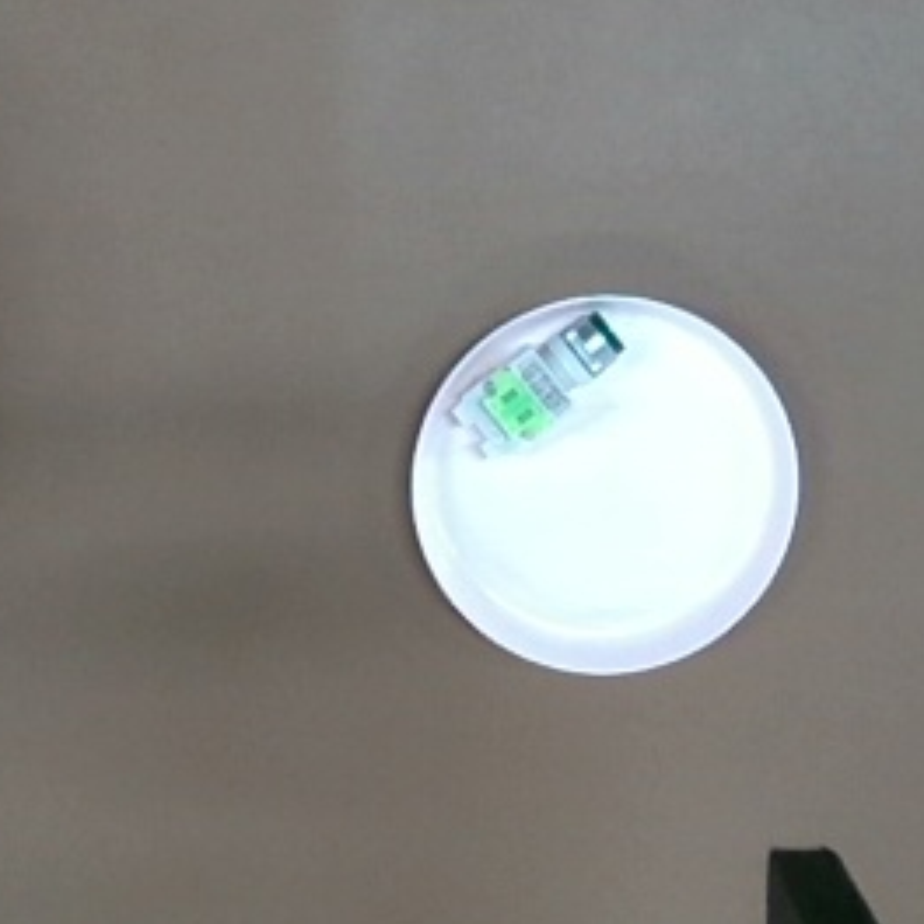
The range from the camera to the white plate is 0.66 m.
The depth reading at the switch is 0.63 m.
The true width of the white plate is 0.19 m.
